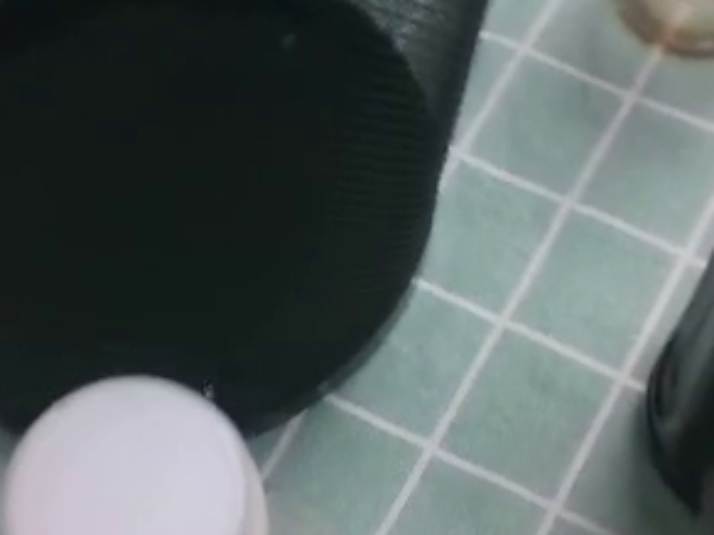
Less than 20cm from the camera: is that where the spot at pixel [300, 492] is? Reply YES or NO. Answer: NO
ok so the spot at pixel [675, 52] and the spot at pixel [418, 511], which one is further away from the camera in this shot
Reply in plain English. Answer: For the spot at pixel [675, 52] versus the spot at pixel [418, 511], the deeper object is the spot at pixel [675, 52].
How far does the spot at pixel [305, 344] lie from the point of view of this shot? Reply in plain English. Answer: From where the picture was taken, the spot at pixel [305, 344] is about 40.9cm away.
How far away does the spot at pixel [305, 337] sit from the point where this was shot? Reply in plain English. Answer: The spot at pixel [305, 337] sits 40.3cm from the camera.
